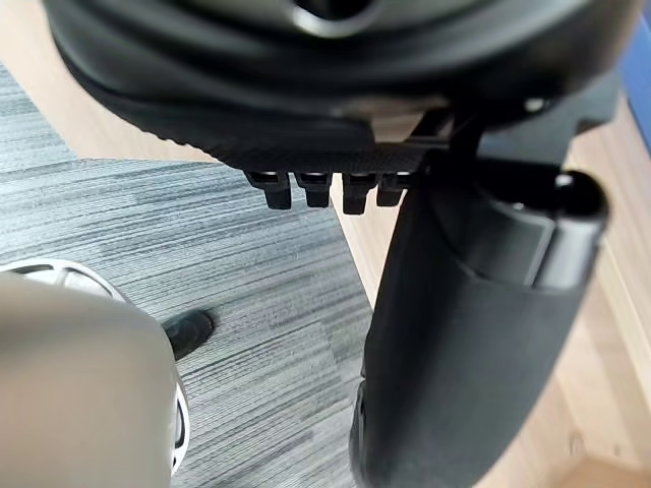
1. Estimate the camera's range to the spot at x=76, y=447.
0.116 m
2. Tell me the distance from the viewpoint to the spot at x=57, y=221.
0.516 m
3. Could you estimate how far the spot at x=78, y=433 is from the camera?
0.119 m
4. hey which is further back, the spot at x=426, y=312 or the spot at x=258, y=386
The spot at x=258, y=386
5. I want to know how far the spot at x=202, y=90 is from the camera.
0.045 m
